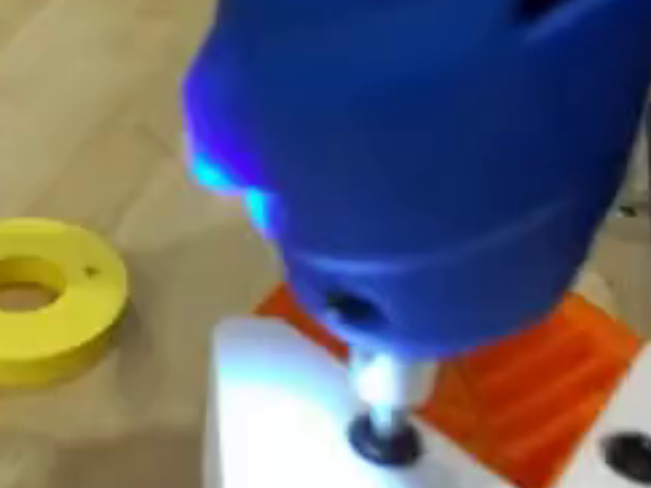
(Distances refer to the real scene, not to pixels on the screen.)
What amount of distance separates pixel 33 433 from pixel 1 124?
219 millimetres

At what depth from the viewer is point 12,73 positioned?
556 mm

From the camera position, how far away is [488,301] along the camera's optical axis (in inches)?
5.12

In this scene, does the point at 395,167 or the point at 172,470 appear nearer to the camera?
the point at 395,167

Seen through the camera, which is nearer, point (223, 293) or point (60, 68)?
point (223, 293)

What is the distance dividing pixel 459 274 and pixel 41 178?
389mm

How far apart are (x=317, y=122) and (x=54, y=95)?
46.4 cm

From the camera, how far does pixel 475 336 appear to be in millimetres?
128

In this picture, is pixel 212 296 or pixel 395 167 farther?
pixel 212 296

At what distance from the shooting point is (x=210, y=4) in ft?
2.167

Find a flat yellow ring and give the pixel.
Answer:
(20, 293)

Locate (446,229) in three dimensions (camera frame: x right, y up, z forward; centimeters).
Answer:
(1.4, 0.2, 11.9)

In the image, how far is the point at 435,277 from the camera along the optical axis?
4.88 inches

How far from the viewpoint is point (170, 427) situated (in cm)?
36.4

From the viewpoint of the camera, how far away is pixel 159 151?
0.510 m

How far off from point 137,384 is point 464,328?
0.266 metres

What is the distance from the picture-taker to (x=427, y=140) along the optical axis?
0.109m

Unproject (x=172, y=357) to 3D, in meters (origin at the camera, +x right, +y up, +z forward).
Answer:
(-0.062, -0.046, 0.393)
